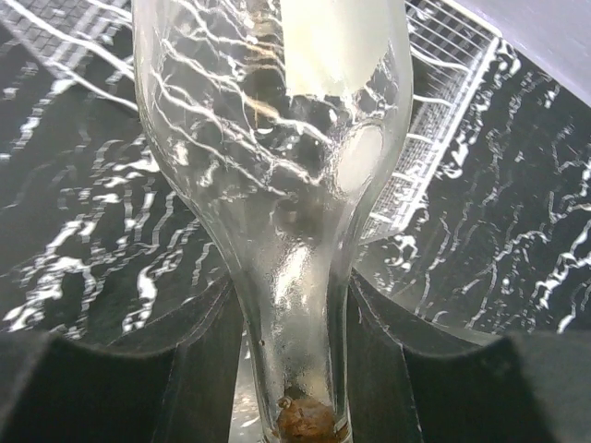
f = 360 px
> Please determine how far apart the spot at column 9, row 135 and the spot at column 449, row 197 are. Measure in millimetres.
Around 498 mm
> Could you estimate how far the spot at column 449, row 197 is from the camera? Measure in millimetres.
Around 445 mm
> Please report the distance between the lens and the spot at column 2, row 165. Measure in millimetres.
Around 370 mm
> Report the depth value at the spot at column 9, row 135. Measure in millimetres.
Around 375 mm
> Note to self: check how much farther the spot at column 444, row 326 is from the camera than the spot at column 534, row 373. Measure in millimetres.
Around 389 mm
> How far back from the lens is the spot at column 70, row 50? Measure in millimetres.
Around 396 mm
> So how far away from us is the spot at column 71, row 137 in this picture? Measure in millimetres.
Around 385 mm
